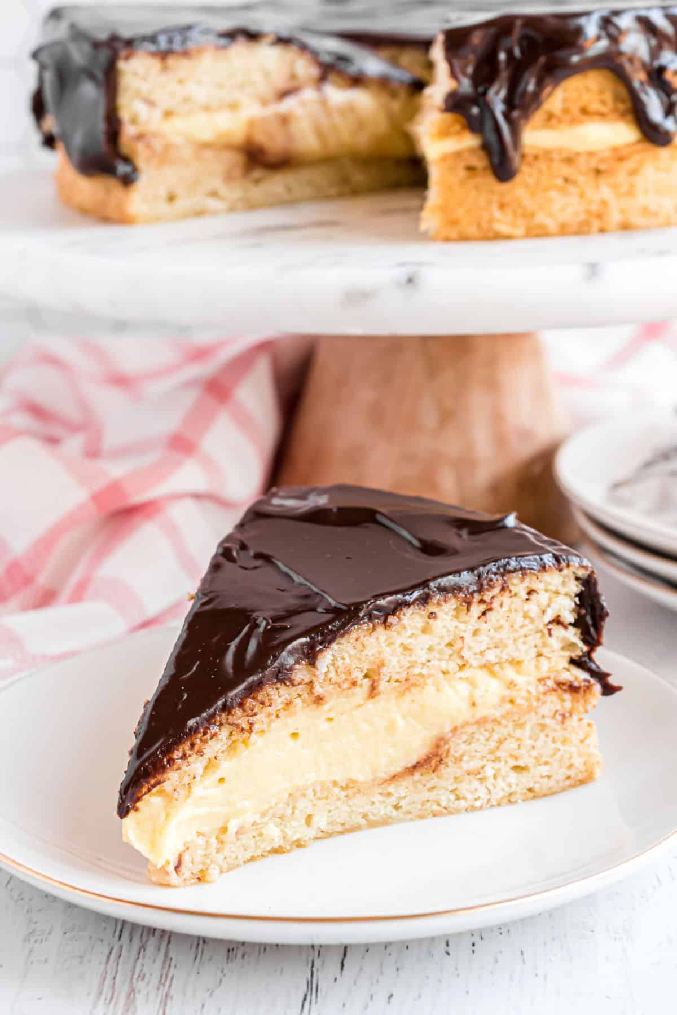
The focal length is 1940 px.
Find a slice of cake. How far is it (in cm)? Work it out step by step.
Pixel: (361, 681)
Endpoints: (126, 775), (593, 583)
Size in the image = √((593 - 126)² + (775 - 583)²) = 505 px
Actual size ≈ 10.7 cm
Depth = focal length · actual size / size in the image = 1940 · 10.7 / 505 = 41.1 cm
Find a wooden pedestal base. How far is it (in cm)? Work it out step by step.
Pixel: (434, 421)
Endpoints: (299, 403), (557, 440)
Size in the image = √((557 - 299)² + (440 - 403)²) = 261 px
Actual size ≈ 7.6 cm
Depth = focal length · actual size / size in the image = 1940 · 7.6 / 261 = 56.5 cm
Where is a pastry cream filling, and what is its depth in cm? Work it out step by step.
Pixel: (326, 750)
Endpoints: (123, 835), (565, 665)
Size in the image = √((565 - 123)² + (835 - 665)²) = 474 px
Actual size ≈ 9.9 cm
Depth = focal length · actual size / size in the image = 1940 · 9.9 / 474 = 40.5 cm
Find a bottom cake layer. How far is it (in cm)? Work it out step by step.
Pixel: (419, 786)
Endpoints: (151, 874), (593, 728)
Size in the image = √((593 - 151)² + (874 - 728)²) = 465 px
Actual size ≈ 9.9 cm
Depth = focal length · actual size / size in the image = 1940 · 9.9 / 465 = 41.3 cm
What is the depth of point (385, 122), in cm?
59.6
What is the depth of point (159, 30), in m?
0.542
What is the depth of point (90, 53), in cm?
53.4
